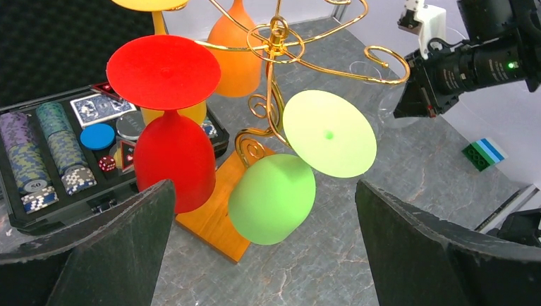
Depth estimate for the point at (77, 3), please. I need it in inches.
approx. 20.5 inches
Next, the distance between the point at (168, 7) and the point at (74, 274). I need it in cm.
approx. 23.8 centimeters
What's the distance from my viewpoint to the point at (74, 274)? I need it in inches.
approx. 2.8 inches
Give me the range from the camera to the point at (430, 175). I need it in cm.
approx. 66.5 centimeters
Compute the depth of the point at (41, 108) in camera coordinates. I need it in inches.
approx. 19.3 inches
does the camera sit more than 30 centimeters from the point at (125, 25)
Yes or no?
yes
